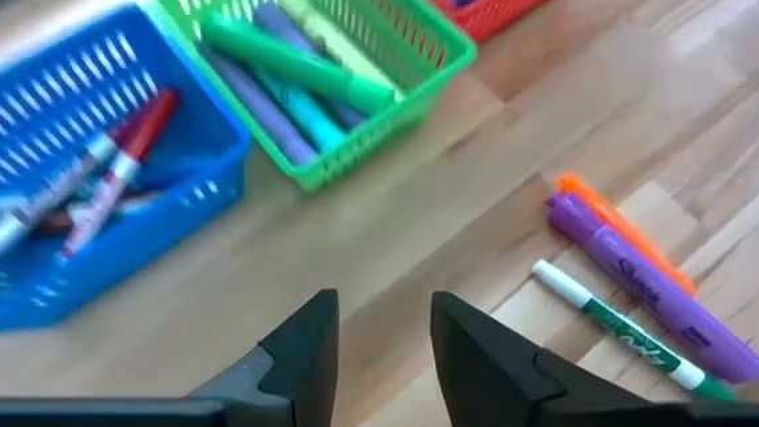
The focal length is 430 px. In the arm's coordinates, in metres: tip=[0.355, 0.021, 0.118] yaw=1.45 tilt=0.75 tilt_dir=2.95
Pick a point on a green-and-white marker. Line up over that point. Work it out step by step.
Green-and-white marker: pixel (616, 325)
Spot straight below the gripper: (359, 366)
Gap right in the image ≈ 0.129 m
Gap up in the image ≈ 0.019 m
Image right, in the arm's axes = (cos(yaw), sin(yaw)) = (cos(1.45), sin(1.45)) = (0.121, 0.993)
Image up, in the arm's axes = (-sin(yaw), cos(yaw)) = (-0.993, 0.121)
Move = gap right × image right + gap up × image up = 0.129 × (0.121, 0.993) + 0.019 × (-0.993, 0.121) = (-0.003, 0.130) m
Goal = tip + move = (0.355, 0.021) + (-0.003, 0.130) = (0.352, 0.151) m
Distance to move = √((-0.003)² + 0.130²) = 0.130 m
Lined up already (within 0.02 m)? 0.130 ≥ 0.02, so no
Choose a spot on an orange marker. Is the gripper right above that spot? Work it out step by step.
Orange marker: pixel (634, 234)
Spot straight below the gripper: (359, 366)
Gap right in the image ≈ 0.146 m
Gap up in the image ≈ 0.066 m
Image right, in the arm's axes = (cos(yaw), sin(yaw)) = (cos(1.45), sin(1.45)) = (0.121, 0.993)
Image up, in the arm's axes = (-sin(yaw), cos(yaw)) = (-0.993, 0.121)
Move = gap right × image right + gap up × image up = 0.146 × (0.121, 0.993) + 0.066 × (-0.993, 0.121) = (-0.048, 0.153) m
Goal = tip + move = (0.355, 0.021) + (-0.048, 0.153) = (0.307, 0.174) m
Distance to move = √((-0.048)² + 0.153²) = 0.160 m
Lined up (within 0.02 m)? 0.160 ≥ 0.02, so no
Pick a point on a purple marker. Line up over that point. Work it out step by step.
Purple marker: pixel (651, 300)
Spot straight below the gripper: (359, 366)
Gap right in the image ≈ 0.147 m
Gap up in the image ≈ 0.031 m
Image right, in the arm's axes = (cos(yaw), sin(yaw)) = (cos(1.45), sin(1.45)) = (0.121, 0.993)
Image up, in the arm's axes = (-sin(yaw), cos(yaw)) = (-0.993, 0.121)
Move = gap right × image right + gap up × image up = 0.147 × (0.121, 0.993) + 0.031 × (-0.993, 0.121) = (-0.013, 0.150) m
Goal = tip + move = (0.355, 0.021) + (-0.013, 0.150) = (0.342, 0.171) m
Distance to move = √((-0.013)² + 0.150²) = 0.151 m
Lined up already (within 0.02 m)? 0.151 ≥ 0.02, so no
